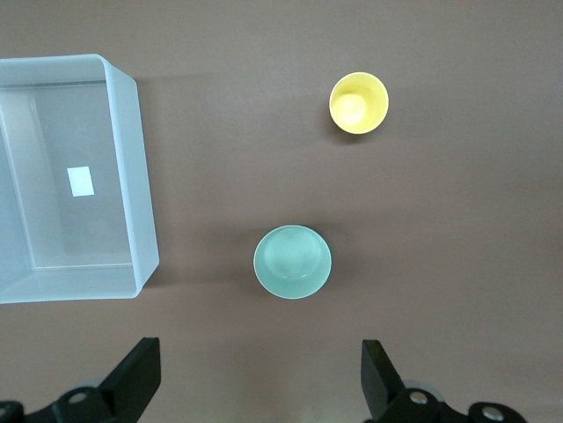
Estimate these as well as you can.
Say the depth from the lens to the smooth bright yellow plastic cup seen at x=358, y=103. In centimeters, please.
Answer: 51.9 cm
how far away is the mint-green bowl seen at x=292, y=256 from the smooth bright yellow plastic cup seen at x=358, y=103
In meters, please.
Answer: 0.265 m
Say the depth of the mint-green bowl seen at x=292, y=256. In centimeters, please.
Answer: 57.8 cm
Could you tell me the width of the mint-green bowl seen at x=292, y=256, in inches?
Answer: 4.9 in
